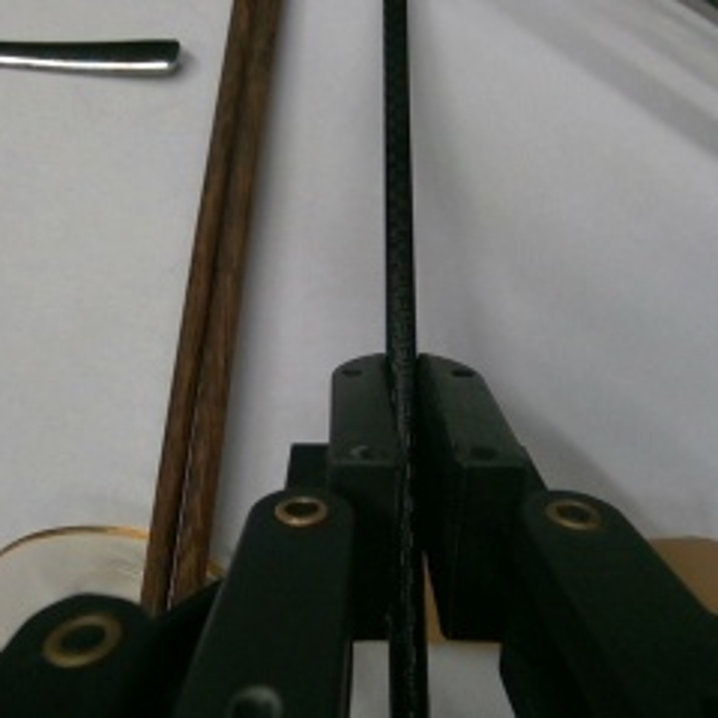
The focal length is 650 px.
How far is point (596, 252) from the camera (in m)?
0.135
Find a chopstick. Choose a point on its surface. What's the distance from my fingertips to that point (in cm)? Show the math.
Where the fingertips would meet: at (386, 397), depth: about 11.2 cm
Chopstick: at (175, 575), depth: about 11.6 cm
Forward = object depth - fingertip depth = 11.6 - 11.2 = 0.4 cm
Right of the fingertips: about -3.7 cm
Down from the fingertips: about 3.2 cm
Distance = sqrt(forward^2 + right^2 + down^2) = sqrt(0.4^2 + (-3.7)^2 + 3.2^2) = 4.9 cm
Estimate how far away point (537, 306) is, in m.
0.132
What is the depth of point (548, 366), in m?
0.128
